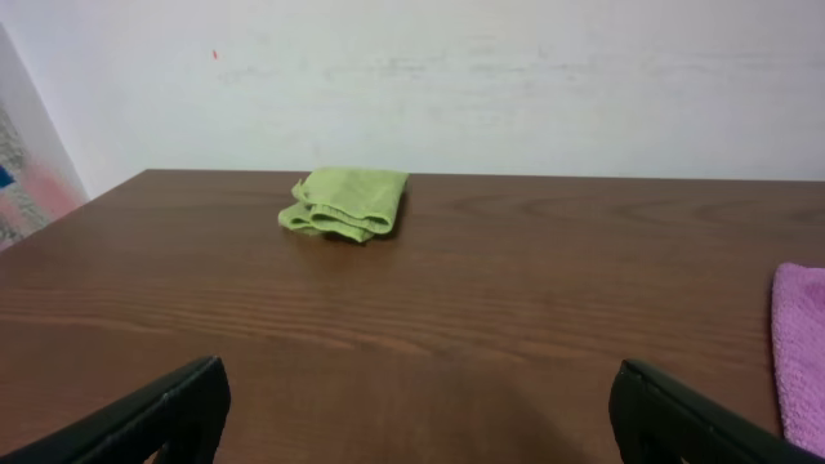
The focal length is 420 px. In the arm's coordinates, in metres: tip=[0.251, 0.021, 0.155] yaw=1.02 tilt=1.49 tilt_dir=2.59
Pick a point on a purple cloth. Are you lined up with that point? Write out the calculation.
Purple cloth: pixel (797, 281)
Going straight down, the gripper lands: below the picture
Error right in the picture ~ 0.339 m
Error up in the picture ~ 0.235 m
Picture right, in the arm's axes = (cos(yaw), sin(yaw)) = (cos(1.02), sin(1.02)) = (0.523, 0.852)
Picture up, in the arm's axes = (-sin(yaw), cos(yaw)) = (-0.852, 0.523)
Move = error right * picture right + error up * picture up = 0.339 * (0.523, 0.852) + 0.235 * (-0.852, 0.523) = (-0.023, 0.412) m
Target = tip + move = (0.251, 0.021) + (-0.023, 0.412) = (0.228, 0.433) m
Distance to move = sqrt((-0.023)**2 + 0.412**2) = 0.413 m
Lined up (within 0.02 m)? 0.413 >= 0.02, so no
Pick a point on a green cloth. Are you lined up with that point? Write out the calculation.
Green cloth: pixel (348, 197)
Going straight down, the gripper lands: below the picture
Error right in the picture ~ -0.082 m
Error up in the picture ~ 0.370 m
Picture right, in the arm's axes = (cos(yaw), sin(yaw)) = (cos(1.02), sin(1.02)) = (0.523, 0.852)
Picture up, in the arm's axes = (-sin(yaw), cos(yaw)) = (-0.852, 0.523)
Move = error right * picture right + error up * picture up = -0.082 * (0.523, 0.852) + 0.370 * (-0.852, 0.523) = (-0.358, 0.124) m
Target = tip + move = (0.251, 0.021) + (-0.358, 0.124) = (-0.107, 0.145) m
Distance to move = sqrt((-0.358)**2 + 0.124**2) = 0.379 m
Lined up (within 0.02 m)? 0.379 >= 0.02, so no
